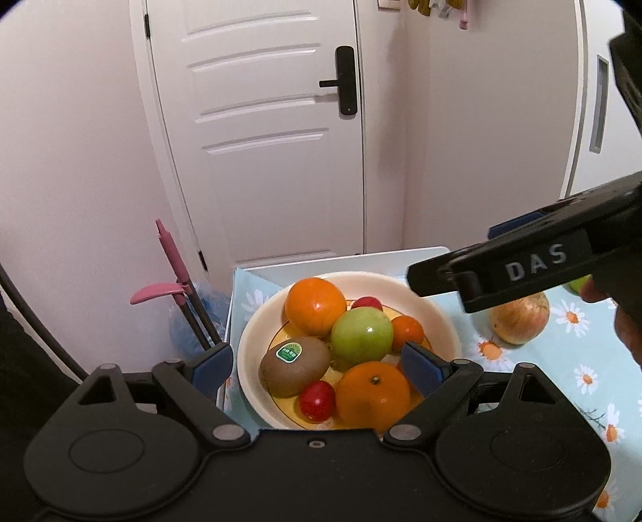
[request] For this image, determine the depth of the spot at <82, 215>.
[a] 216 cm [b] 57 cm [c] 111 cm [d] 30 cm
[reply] b
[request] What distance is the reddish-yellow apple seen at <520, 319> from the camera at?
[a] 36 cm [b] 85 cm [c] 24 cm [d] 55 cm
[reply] c
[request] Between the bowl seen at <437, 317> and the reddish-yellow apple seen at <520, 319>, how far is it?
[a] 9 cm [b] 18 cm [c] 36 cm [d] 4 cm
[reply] a
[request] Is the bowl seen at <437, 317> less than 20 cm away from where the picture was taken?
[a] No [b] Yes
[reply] a
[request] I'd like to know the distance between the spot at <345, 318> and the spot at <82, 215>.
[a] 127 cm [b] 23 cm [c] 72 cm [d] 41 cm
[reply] c
